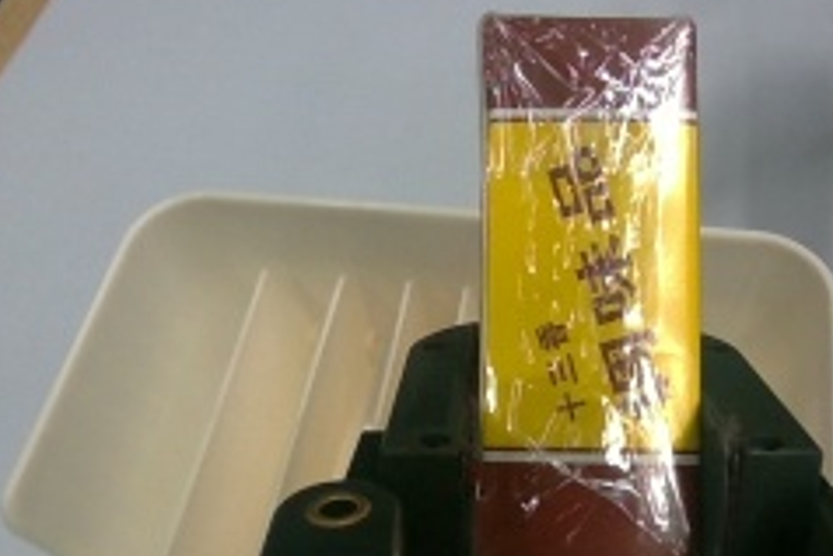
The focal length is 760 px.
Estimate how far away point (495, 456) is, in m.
0.09
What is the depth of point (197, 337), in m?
0.29
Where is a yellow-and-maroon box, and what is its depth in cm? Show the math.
Position in the image: (593, 305)
Opposite edges: (486, 292), (699, 294)
Apparent size = √((699 - 486)² + (294 - 292)²) = 213 px
True size ≈ 2.6 cm
Distance = focal length · true size / apparent size = 760 · 2.6 / 213 = 9.3 cm
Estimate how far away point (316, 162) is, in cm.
40.2
